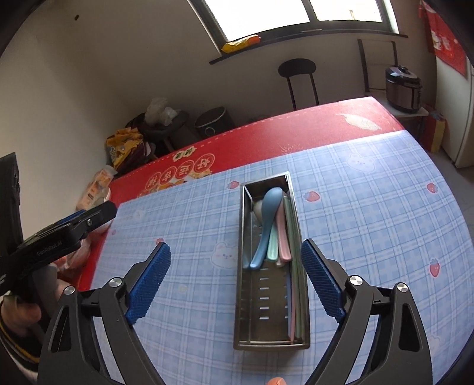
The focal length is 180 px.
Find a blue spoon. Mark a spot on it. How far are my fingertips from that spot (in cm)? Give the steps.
Where the fingertips would meet: pixel (235, 247), depth ≈ 12.9 cm
Blue spoon: pixel (272, 199), depth ≈ 30.3 cm
Forward = object depth - fingertip depth = 30.3 - 12.9 = 17.4 cm
Right of the fingertips ≈ 6.3 cm
Down from the fingertips ≈ -3.1 cm
Total distance = √(forward² + right² + down²) = √(17.4² + 6.3² + (-3.1)²) = 18.8 cm
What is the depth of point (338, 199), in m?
0.29
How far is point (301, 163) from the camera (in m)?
0.38
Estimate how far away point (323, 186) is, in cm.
31.6
